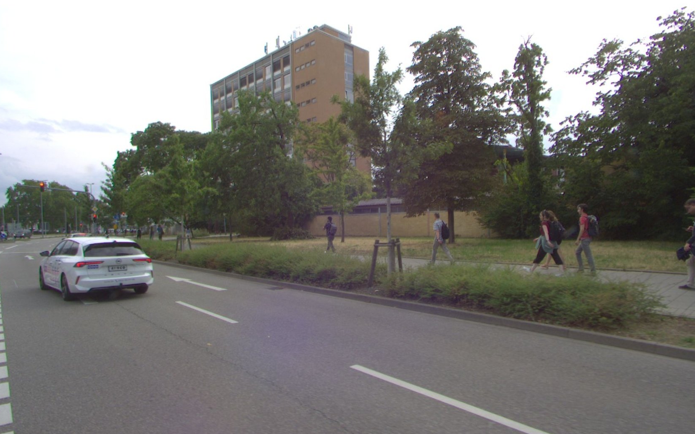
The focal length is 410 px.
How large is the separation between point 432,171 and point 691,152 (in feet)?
40.9

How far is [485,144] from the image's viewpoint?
72.1 feet

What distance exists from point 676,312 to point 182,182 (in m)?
18.1

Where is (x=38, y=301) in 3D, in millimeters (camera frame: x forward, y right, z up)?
(9082, -6886, -1822)

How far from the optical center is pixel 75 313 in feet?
25.6

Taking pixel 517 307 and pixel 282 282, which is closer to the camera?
pixel 517 307

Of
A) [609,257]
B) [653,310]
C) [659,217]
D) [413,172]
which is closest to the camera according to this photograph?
[653,310]

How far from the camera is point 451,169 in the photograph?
2097 cm

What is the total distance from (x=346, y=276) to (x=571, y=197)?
19.5 metres

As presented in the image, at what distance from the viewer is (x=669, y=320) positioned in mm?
6259

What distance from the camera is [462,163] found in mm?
23062

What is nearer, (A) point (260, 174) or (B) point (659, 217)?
(B) point (659, 217)

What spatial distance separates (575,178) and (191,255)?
833 inches

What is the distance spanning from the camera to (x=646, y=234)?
21.6 m

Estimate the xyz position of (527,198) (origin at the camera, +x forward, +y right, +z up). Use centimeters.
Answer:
(2606, 1131, 110)

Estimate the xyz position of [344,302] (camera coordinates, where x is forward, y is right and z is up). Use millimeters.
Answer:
(8748, -57, -1765)

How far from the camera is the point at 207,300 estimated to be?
9.17 m

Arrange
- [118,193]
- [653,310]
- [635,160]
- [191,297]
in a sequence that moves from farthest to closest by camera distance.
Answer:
1. [118,193]
2. [635,160]
3. [191,297]
4. [653,310]

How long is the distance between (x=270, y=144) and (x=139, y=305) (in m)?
25.0

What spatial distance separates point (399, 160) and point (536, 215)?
55.9 feet

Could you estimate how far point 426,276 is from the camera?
8.24 meters

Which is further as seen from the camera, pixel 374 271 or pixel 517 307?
pixel 374 271

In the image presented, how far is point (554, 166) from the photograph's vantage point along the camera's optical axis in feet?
73.9
